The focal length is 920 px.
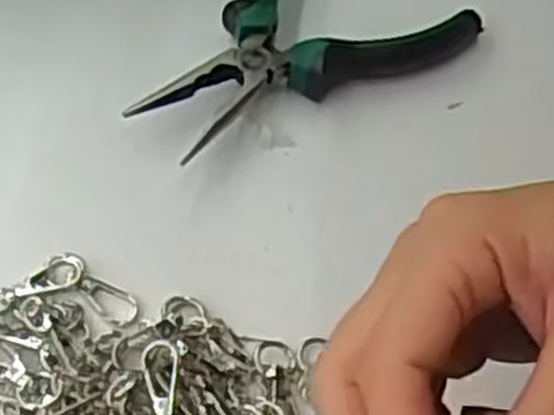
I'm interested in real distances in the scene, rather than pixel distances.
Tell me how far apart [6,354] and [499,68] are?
9.73 inches

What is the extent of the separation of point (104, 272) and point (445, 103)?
0.167 meters

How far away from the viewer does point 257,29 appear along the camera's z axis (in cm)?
39.3

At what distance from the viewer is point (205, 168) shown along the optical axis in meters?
0.374

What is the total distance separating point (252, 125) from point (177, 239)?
64mm

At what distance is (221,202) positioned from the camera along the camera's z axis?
366 mm

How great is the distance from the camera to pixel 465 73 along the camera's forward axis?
412 millimetres

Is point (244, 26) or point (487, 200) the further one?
point (244, 26)

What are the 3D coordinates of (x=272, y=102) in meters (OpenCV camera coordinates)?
(-0.002, -0.044, 0.393)

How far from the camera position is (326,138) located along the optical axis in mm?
388

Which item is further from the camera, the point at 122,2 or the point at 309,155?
the point at 122,2

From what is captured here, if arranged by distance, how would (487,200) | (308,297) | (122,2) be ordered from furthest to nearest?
1. (122,2)
2. (308,297)
3. (487,200)

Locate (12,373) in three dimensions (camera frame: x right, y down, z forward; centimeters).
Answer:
(-8.8, 5.5, 29.7)

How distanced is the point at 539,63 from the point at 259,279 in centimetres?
17.2

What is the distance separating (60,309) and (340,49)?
0.160m

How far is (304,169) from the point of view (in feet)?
1.240

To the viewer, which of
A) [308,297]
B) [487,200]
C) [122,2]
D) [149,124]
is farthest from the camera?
[122,2]

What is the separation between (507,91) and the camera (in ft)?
1.364

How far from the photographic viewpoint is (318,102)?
1.296ft

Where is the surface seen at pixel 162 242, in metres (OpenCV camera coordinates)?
(-0.044, 0.013, 0.351)

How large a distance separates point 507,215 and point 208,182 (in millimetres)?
165

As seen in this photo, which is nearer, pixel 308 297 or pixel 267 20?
pixel 308 297

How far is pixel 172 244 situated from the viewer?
1.151 feet
